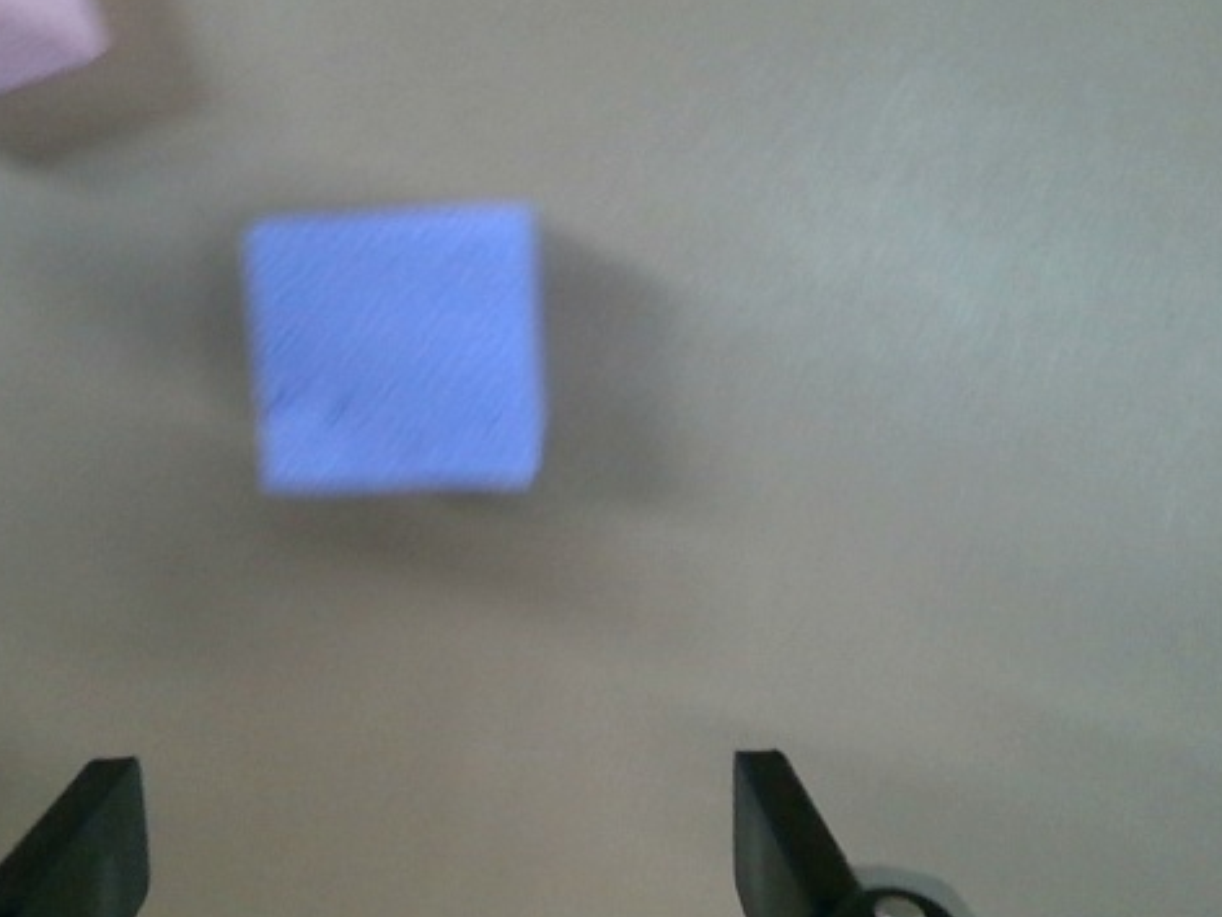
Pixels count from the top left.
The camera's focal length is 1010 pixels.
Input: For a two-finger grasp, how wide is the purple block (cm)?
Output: 6 cm.
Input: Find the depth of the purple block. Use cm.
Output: 22 cm.
